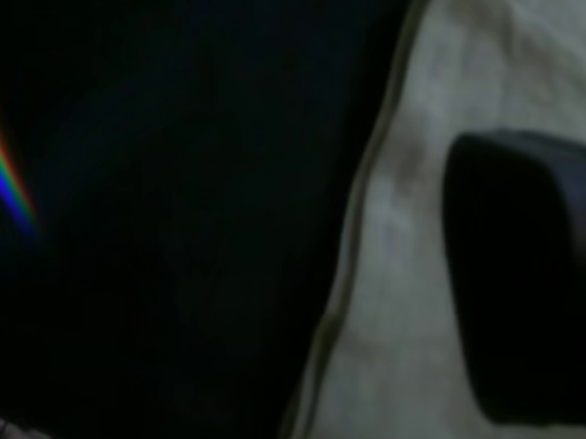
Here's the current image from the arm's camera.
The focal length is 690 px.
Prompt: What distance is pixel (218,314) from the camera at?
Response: 0.182 meters.

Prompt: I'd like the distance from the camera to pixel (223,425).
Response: 0.180 meters.

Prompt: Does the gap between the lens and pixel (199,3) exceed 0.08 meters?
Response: Yes.

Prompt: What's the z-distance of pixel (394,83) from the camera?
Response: 0.207 meters.

